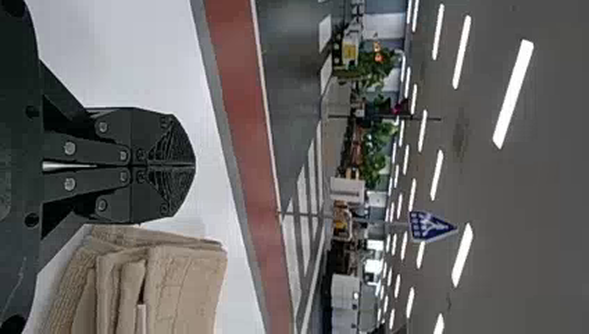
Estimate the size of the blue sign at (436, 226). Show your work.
Real span ≈ 46.1 cm
Endpoints: (410, 226), (454, 226)
Apparent span = 454 - 410 = 44 px
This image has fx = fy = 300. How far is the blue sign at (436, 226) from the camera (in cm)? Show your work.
Distance = focal length * real span / apparent span = 300 * 46.1 / 44 = 314.3 cm
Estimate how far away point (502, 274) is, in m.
3.661
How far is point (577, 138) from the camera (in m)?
2.451
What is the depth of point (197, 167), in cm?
39.4
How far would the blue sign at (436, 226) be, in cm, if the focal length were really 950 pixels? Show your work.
Distance = focal length * real span / apparent span = 950 * 46.1 / 44 = 995.3 cm
